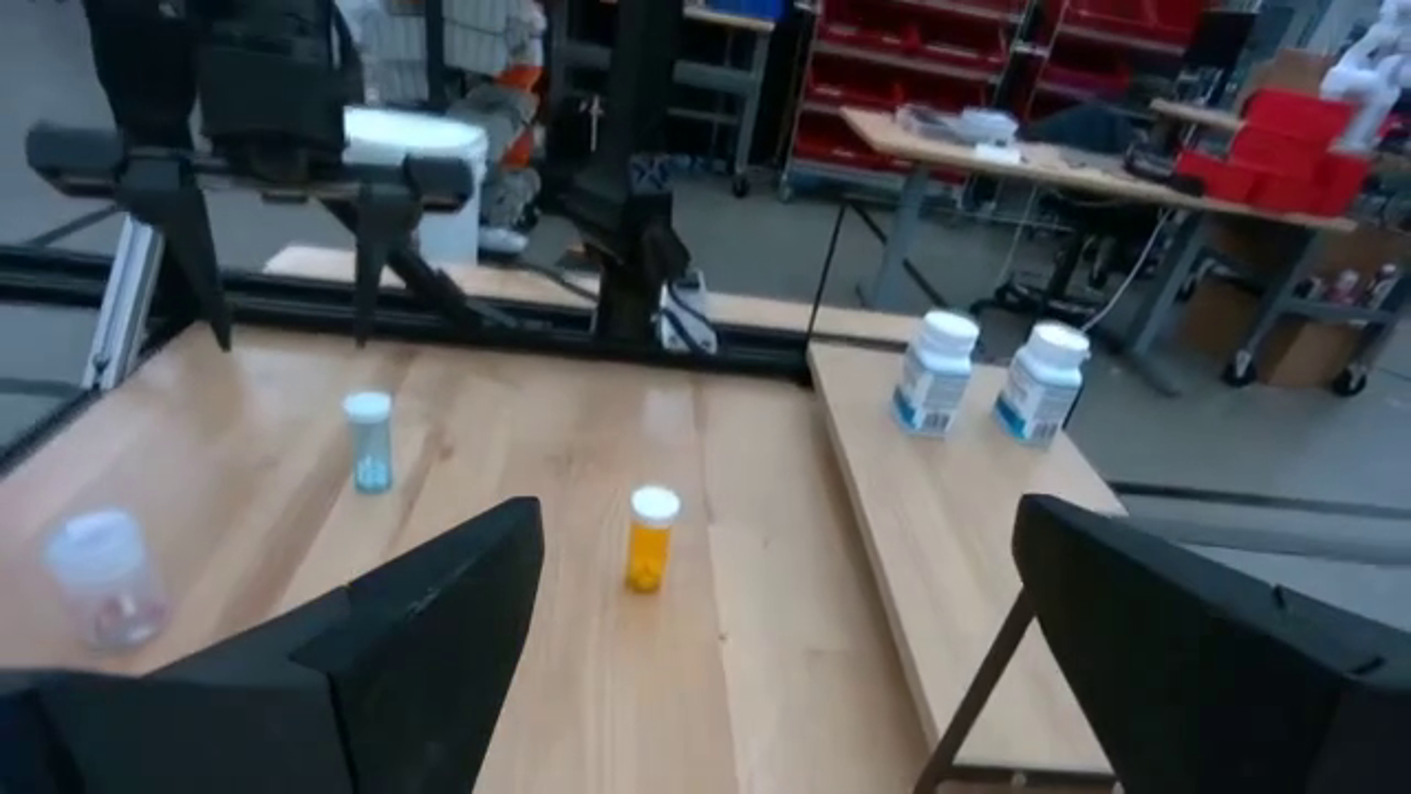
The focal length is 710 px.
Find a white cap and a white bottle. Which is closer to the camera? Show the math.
White cap: at (364, 404), depth: about 42.6 cm
White bottle: at (929, 395), depth: about 50.8 cm
Comparison: 42.6 < 50.8
Closer: white cap
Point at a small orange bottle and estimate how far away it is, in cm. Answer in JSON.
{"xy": [653, 499], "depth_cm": 39.4}
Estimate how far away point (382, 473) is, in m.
0.450
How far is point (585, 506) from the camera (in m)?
0.473
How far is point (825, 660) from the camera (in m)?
0.395
